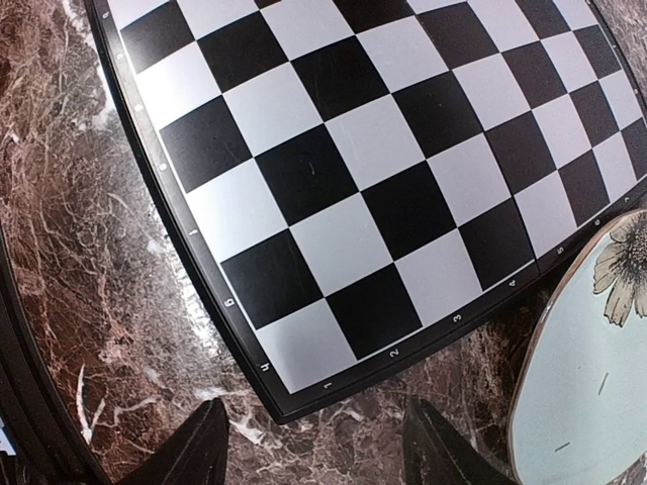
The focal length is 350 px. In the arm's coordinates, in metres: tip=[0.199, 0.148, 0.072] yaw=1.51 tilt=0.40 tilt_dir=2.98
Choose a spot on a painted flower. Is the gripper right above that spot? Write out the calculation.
Painted flower: pixel (617, 262)
Where the gripper would land: (311, 362)
Error right in the picture ≈ 0.173 m
Error up in the picture ≈ 0.038 m
Picture right, in the arm's axes = (cos(yaw), sin(yaw)) = (cos(1.51), sin(1.51)) = (0.061, 0.998)
Picture up, in the arm's axes = (-sin(yaw), cos(yaw)) = (-0.998, 0.061)
Move = error right · picture right + error up · picture up = 0.173 · (0.061, 0.998) + 0.038 · (-0.998, 0.061) = (-0.027, 0.175) m
Target = tip + move = (0.199, 0.148) + (-0.027, 0.175) = (0.172, 0.323) m
Length of the move = √((-0.027)² + 0.175²) = 0.177 m
Lined up (within 0.02 m)? 0.177 ≥ 0.02, so no
